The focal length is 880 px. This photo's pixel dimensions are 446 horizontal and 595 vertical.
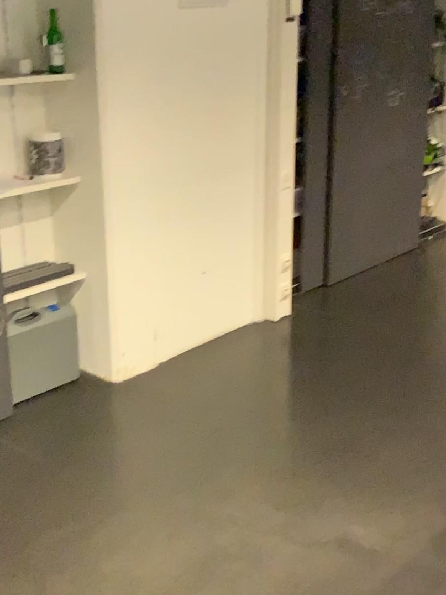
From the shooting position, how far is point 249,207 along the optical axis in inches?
165

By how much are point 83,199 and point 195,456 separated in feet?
3.83

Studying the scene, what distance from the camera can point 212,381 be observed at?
3.67 m

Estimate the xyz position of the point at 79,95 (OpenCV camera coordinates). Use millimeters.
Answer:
(-565, -795, 3426)

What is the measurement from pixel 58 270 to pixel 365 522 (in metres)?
1.62

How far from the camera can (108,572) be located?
245 centimetres

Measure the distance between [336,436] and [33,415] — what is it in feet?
3.77

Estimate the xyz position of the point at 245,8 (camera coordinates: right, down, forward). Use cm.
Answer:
(10, -128, 387)

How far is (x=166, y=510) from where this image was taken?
275 centimetres

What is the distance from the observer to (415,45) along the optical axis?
500 cm

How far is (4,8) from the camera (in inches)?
127

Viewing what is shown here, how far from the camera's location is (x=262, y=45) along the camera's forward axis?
3973mm

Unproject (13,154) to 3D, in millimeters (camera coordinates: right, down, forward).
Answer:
(-787, -539, 3255)

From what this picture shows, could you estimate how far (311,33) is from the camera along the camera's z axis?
440 cm

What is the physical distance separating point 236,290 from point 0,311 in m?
1.35

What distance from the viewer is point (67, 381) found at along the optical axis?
12.0 feet
